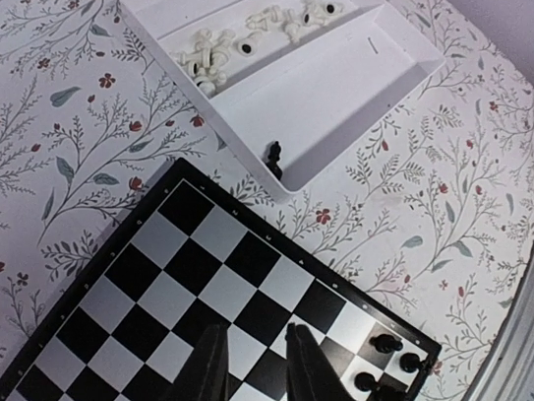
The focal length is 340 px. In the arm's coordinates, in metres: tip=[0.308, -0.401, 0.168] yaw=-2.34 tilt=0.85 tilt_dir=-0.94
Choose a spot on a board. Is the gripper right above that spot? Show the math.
Board: pixel (193, 261)
Where the gripper would land: (221, 315)
Error right in the picture: about -0.021 m
Error up in the picture: about 0.039 m
Picture right, in the arm's axes = (cos(yaw), sin(yaw)) = (cos(-2.34), sin(-2.34)) = (-0.696, -0.718)
Picture up, in the arm's axes = (-sin(yaw), cos(yaw)) = (0.718, -0.696)
Move = error right * picture right + error up * picture up = -0.021 * (-0.696, -0.718) + 0.039 * (0.718, -0.696) = (0.043, -0.012) m
Target = tip + move = (0.308, -0.401) + (0.043, -0.012) = (0.351, -0.413) m
Length of the move = sqrt(0.043^2 + (-0.012)^2) = 0.045 m
Lined up (within 0.02 m)? 0.045 >= 0.02, so no
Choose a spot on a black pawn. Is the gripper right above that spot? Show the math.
Black pawn: pixel (385, 342)
Where the gripper would land: (221, 315)
Error right in the picture: about 0.128 m
Error up in the picture: about -0.029 m
Picture right, in the arm's axes = (cos(yaw), sin(yaw)) = (cos(-2.34), sin(-2.34)) = (-0.696, -0.718)
Picture up, in the arm's axes = (-sin(yaw), cos(yaw)) = (0.718, -0.696)
Move = error right * picture right + error up * picture up = 0.128 * (-0.696, -0.718) + (-0.029) * (0.718, -0.696) = (-0.110, -0.072) m
Target = tip + move = (0.308, -0.401) + (-0.110, -0.072) = (0.198, -0.473) m
Length of the move = sqrt((-0.110)^2 + (-0.072)^2) = 0.131 m
Lined up (within 0.02 m)? 0.131 >= 0.02, so no
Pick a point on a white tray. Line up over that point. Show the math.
White tray: pixel (313, 94)
Where the gripper would land: (221, 315)
Error right in the picture: about 0.085 m
Error up in the picture: about 0.202 m
Picture right, in the arm's axes = (cos(yaw), sin(yaw)) = (cos(-2.34), sin(-2.34)) = (-0.696, -0.718)
Picture up, in the arm's axes = (-sin(yaw), cos(yaw)) = (0.718, -0.696)
Move = error right * picture right + error up * picture up = 0.085 * (-0.696, -0.718) + 0.202 * (0.718, -0.696) = (0.086, -0.202) m
Target = tip + move = (0.308, -0.401) + (0.086, -0.202) = (0.394, -0.603) m
Length of the move = sqrt(0.086^2 + (-0.202)^2) = 0.220 m
Lined up already (within 0.02 m)? 0.220 >= 0.02, so no
